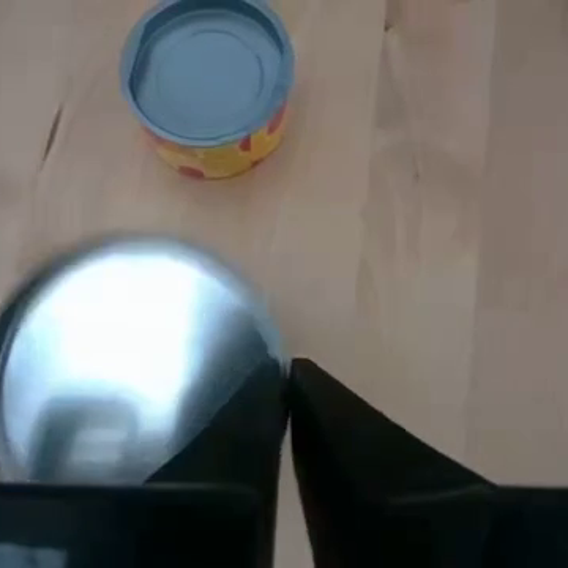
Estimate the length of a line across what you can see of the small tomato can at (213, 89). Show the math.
Actual size ≈ 6.0 cm
Edges: (122, 89), (289, 89)
Size in the image = 289 - 122 = 167 px
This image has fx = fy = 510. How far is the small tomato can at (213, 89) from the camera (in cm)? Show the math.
Distance = focal length × actual size / size in the image = 510 × 6.0 / 167 = 18.3 cm
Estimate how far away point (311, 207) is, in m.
0.21
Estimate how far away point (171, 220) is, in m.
0.21
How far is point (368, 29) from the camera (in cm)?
22.1
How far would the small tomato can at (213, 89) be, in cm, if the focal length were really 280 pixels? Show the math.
Distance = focal length × actual size / size in the image = 280 × 6.0 / 167 = 10.1 cm
